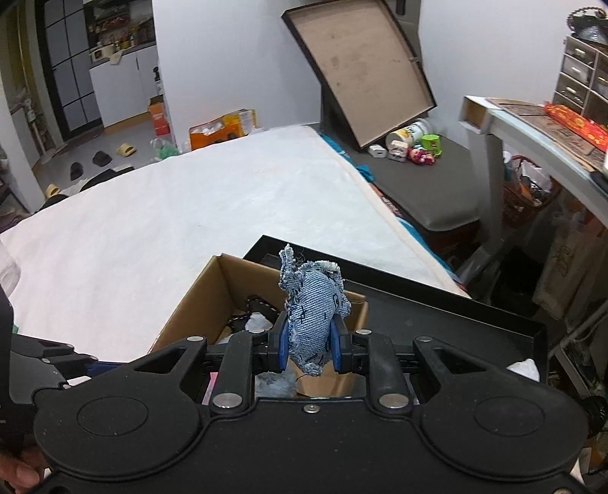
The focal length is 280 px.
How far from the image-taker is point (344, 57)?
0.609 m

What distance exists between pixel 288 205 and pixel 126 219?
0.330 metres

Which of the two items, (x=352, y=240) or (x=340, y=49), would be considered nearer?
(x=352, y=240)

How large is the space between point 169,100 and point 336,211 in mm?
1348

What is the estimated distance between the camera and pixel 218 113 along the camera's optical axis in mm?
1387

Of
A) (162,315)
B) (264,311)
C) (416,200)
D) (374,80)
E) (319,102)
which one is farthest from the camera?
(319,102)

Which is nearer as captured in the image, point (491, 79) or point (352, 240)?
point (352, 240)

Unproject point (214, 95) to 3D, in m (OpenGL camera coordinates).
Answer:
(-0.533, 0.852, -1.313)

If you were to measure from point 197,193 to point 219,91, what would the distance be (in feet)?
3.720

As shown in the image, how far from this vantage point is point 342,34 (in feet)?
1.930

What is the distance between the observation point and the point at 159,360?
0.074m

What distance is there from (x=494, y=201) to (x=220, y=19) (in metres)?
1.483

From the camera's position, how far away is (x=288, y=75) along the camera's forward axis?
140.4cm

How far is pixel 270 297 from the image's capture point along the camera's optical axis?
28.4cm

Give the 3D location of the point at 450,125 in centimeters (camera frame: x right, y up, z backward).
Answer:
(45.8, 41.5, -79.0)

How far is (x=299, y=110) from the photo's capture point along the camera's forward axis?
5.164 ft

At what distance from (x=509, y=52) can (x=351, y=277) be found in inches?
30.28

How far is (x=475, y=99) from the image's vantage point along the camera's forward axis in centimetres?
26.9

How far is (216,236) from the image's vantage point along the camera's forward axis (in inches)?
17.05

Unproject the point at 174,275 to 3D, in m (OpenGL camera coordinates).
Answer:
(-0.201, -0.035, -0.378)

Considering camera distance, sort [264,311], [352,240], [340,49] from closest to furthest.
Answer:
1. [264,311]
2. [352,240]
3. [340,49]

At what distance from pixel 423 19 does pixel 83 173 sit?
7.458ft

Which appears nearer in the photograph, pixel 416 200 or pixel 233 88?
pixel 416 200
